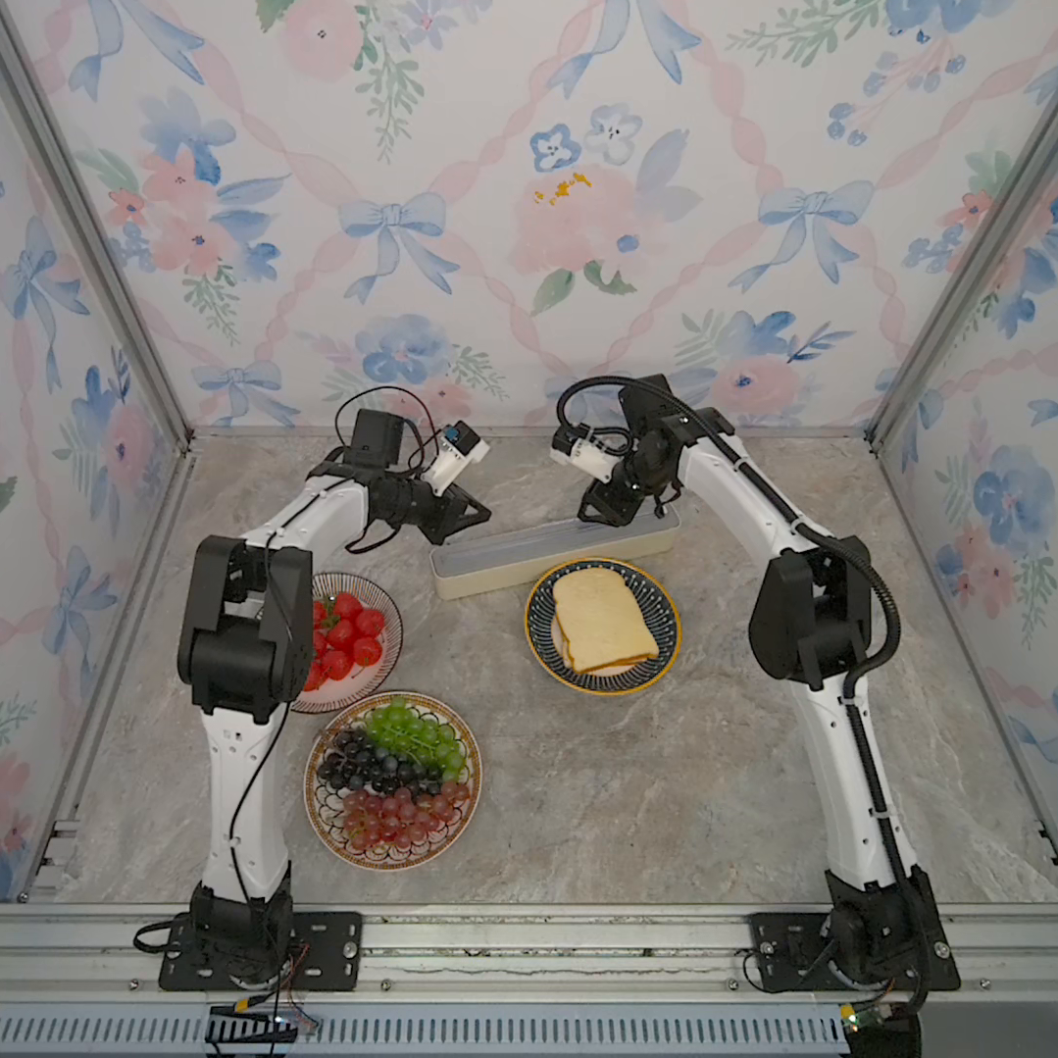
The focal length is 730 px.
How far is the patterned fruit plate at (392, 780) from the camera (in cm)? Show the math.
Physical span ≈ 20.9 cm
Opposite edges: (302, 780), (483, 780)
Span in the image = 483 - 302 = 181 px
Depth = focal length · physical span / span in the image = 730 · 20.9 / 181 = 84.3 cm
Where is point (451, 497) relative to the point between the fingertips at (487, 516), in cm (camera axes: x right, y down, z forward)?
-4.4, -2.4, -10.1
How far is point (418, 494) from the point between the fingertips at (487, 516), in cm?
13.0
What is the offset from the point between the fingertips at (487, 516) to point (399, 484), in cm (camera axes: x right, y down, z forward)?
-10.7, -3.9, -10.4
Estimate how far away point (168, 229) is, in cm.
99.0
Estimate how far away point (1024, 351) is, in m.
0.950
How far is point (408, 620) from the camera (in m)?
1.017
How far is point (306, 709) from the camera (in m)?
0.899
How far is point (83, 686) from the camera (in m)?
0.993
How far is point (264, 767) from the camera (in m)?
0.619
